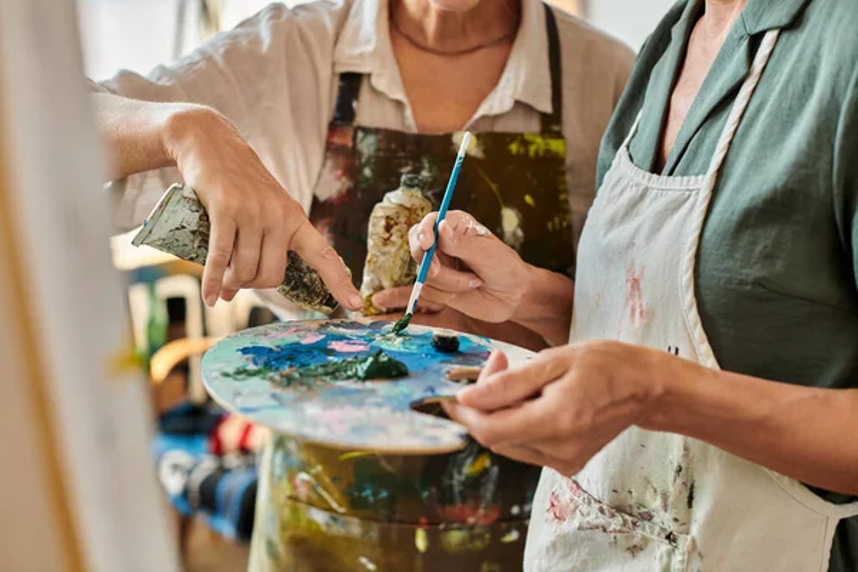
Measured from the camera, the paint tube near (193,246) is 121.9 cm away.
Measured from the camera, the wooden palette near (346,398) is 107.4 cm away.
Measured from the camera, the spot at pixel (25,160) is 82.2 cm away.
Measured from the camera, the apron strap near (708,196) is 114.2 cm away.
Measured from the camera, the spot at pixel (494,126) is 150.1 cm away.
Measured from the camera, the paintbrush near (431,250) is 129.1 cm away.
